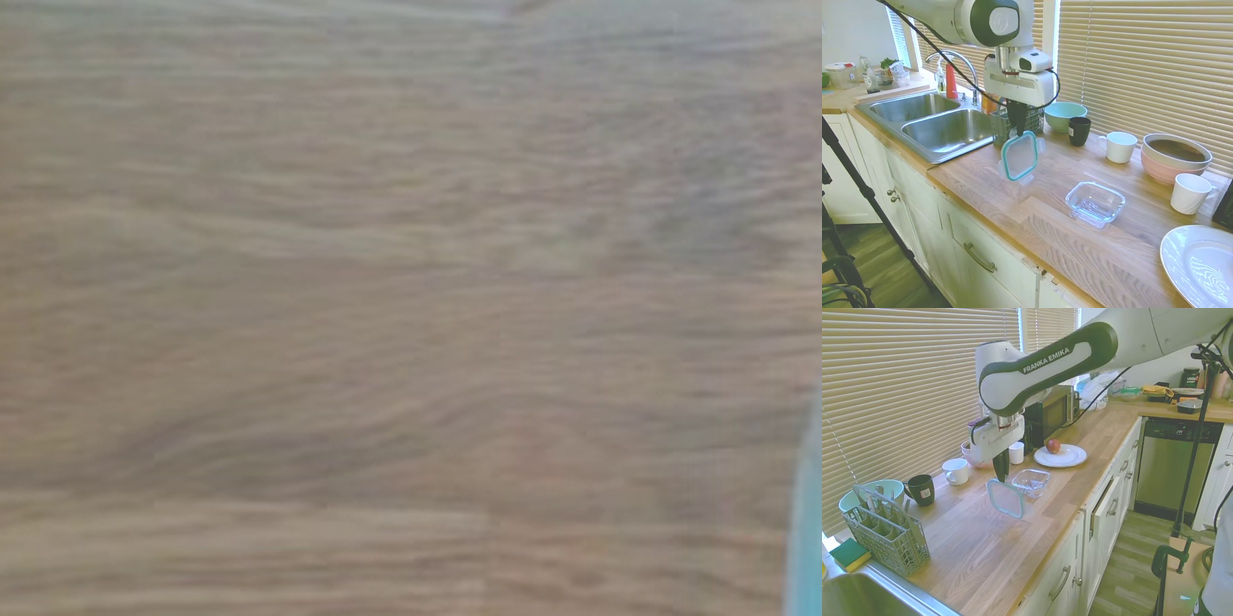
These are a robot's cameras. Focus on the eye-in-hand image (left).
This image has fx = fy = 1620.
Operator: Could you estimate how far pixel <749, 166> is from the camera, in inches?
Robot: 12.8 in.
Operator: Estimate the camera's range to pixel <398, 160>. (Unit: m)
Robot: 0.330 m.
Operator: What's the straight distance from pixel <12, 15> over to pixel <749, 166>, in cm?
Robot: 15.3 cm.
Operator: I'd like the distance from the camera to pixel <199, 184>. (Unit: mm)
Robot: 332 mm.
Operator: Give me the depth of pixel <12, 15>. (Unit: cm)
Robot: 33.8 cm.
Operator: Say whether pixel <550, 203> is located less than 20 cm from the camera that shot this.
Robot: No.
